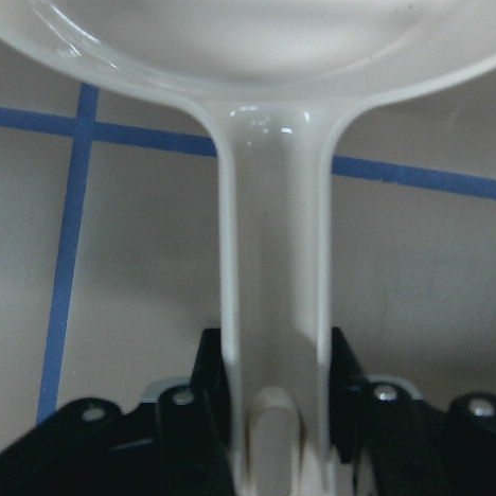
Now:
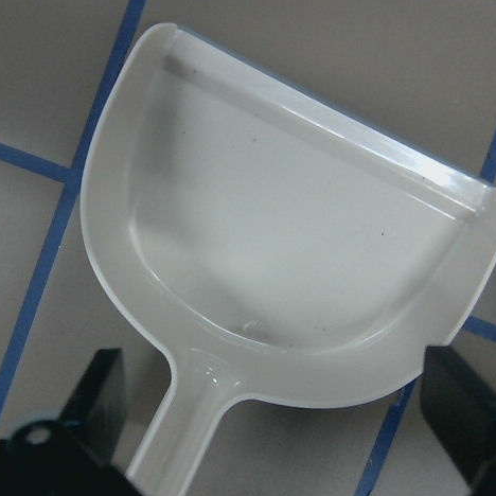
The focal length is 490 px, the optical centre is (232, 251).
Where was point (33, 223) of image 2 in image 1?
[46, 190]
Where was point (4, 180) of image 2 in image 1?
[3, 148]
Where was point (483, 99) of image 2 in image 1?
out of view
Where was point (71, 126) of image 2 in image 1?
hidden
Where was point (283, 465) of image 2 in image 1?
hidden
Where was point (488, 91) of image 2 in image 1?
out of view
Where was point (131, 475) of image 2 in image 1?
hidden
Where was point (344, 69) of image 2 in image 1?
out of view
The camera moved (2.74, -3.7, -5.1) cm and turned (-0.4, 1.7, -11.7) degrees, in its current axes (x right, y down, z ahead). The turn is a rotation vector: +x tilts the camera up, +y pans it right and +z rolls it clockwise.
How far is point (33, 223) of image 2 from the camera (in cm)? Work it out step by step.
Same point in image 1: (46, 190)
Lens distortion: small
With the camera's turn undone = (46, 190) rotated by (0.4, -1.7, 11.7) degrees = (46, 147)
Parallax in y = 147 − 223 = -76 px
Pixels from centre = 147 − 251 = -104 px
Depth = (focal length × move down − pixels from centre × move ahead) / parallax = (490 × (-3.7) − (-104) × (-5.1)) / (-76) = (-1813 − 530.4) / (-76) = -2343.4 / (-76) = 30.8 cm
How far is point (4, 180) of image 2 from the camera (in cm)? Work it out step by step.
Same point in image 1: (3, 148)
Lens distortion: small
With the camera's turn undone = (3, 148) rotated by (0.4, -1.7, 11.7) degrees = (11, 96)
Parallax in y = 96 − 180 = -84 px
Pixels from centre = 96 − 251 = -155 px
Depth = (focal length × move down − pixels from centre × move ahead) / parallax = (490 × (-3.7) − (-155) × (-5.1)) / (-84) = (-1813 − 790.5) / (-84) = -2603.5 / (-84) = 31.0 cm
